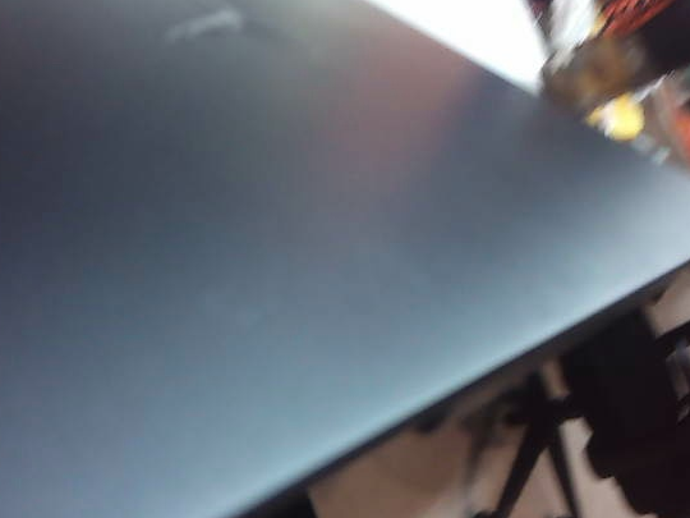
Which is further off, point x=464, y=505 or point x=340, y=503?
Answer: point x=464, y=505
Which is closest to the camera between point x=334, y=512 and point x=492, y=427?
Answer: point x=334, y=512
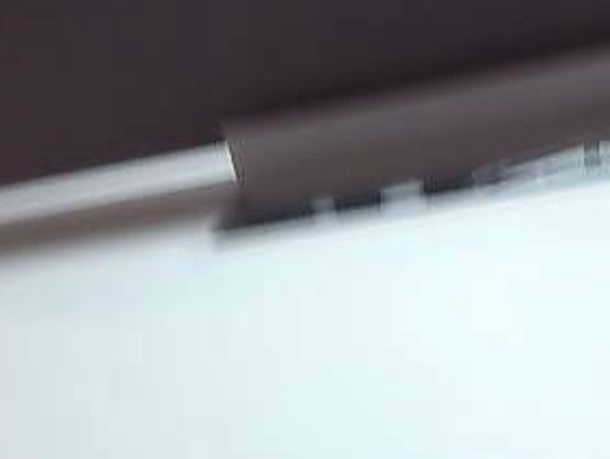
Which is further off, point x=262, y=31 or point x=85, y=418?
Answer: point x=262, y=31
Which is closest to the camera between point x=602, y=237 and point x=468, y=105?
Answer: point x=602, y=237
